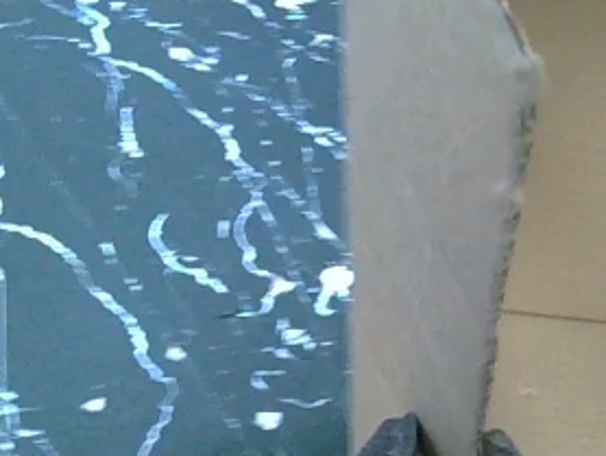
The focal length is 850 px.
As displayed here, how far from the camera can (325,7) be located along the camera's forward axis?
15.07 inches

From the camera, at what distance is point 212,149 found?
0.322 m

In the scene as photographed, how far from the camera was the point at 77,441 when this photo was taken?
0.790 feet

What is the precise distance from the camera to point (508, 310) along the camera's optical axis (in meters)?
0.262

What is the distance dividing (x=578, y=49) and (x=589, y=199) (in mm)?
48

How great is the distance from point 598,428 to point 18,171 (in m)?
0.211

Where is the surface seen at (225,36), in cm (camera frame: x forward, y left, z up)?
(36.8, 2.9, 7.7)

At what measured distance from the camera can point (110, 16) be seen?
377mm

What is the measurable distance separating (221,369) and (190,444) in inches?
1.00

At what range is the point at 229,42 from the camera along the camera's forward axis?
0.365m

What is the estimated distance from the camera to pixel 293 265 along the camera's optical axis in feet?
0.927

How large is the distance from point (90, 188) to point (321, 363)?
0.348ft

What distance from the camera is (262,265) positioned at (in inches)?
11.14

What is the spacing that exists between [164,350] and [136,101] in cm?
11.6

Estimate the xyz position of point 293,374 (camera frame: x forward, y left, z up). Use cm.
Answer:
(25.3, 0.3, -4.3)

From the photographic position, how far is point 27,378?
0.256 metres

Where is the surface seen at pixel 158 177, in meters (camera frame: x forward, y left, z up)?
(0.311, 0.048, 0.016)
